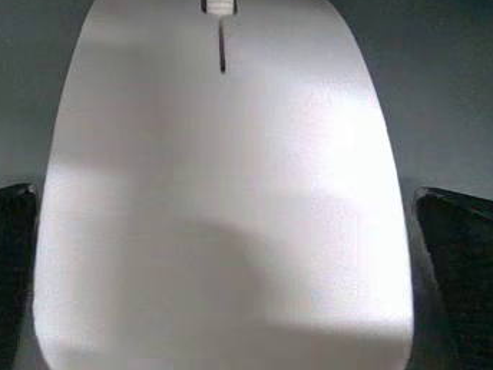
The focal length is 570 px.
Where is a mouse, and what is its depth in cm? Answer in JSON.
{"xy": [222, 284], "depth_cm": 8.0}
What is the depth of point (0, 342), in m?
0.085
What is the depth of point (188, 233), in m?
0.084
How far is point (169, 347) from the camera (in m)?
0.075
